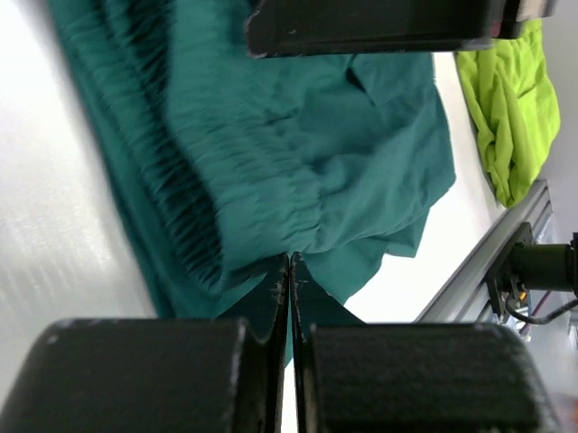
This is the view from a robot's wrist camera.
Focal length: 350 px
In this picture, how far from the camera is pixel (341,317)? 3.3 inches.
Pixel (527,135): more than 14 inches from the lens or not? Return a boolean. True
When you look at this photo, can you tell me which of the two, pixel (469,123) or pixel (118,69), is positioned farther away from the camera that took it? Pixel (469,123).
